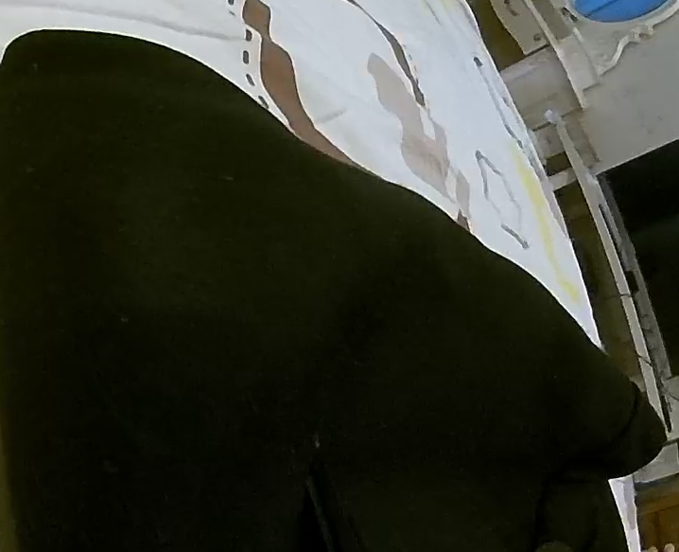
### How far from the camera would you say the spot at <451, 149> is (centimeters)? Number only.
52.8

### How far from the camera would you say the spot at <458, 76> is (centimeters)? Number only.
77.9

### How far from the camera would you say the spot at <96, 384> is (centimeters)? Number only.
9.6

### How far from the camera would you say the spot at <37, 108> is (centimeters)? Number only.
11.4

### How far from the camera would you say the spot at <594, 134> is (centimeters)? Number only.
246.3

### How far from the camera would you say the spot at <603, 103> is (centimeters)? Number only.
247.3

